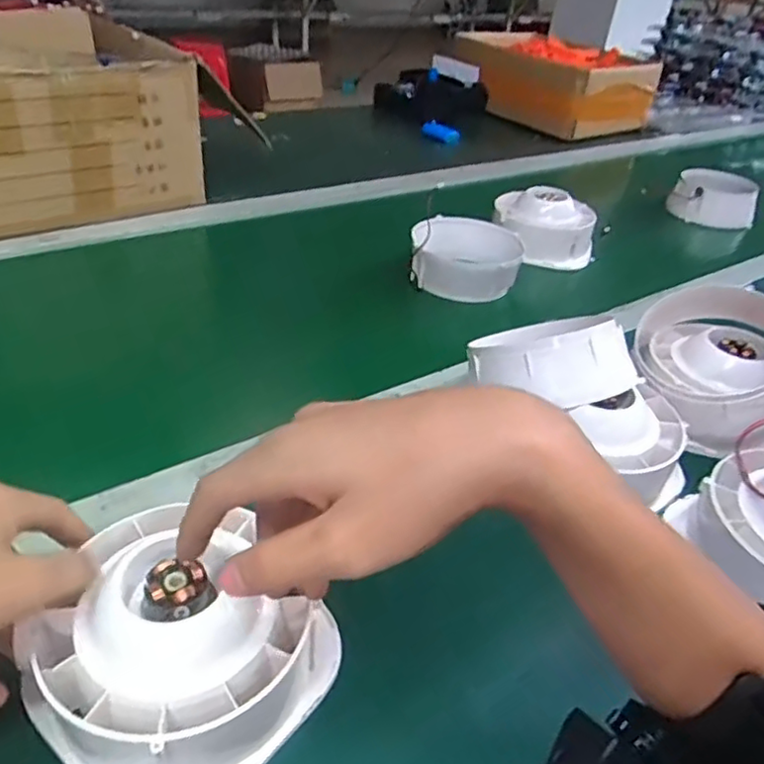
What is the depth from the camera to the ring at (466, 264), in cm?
72.7
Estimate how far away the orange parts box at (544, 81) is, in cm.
136.4
